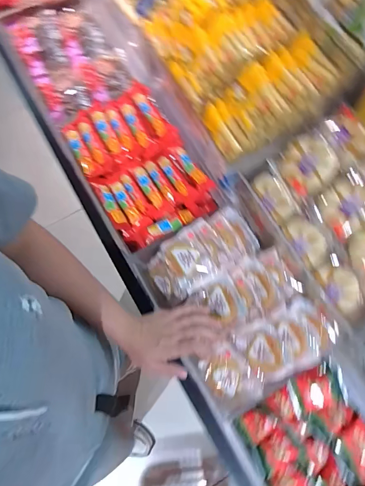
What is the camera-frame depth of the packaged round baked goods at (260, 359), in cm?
54.0
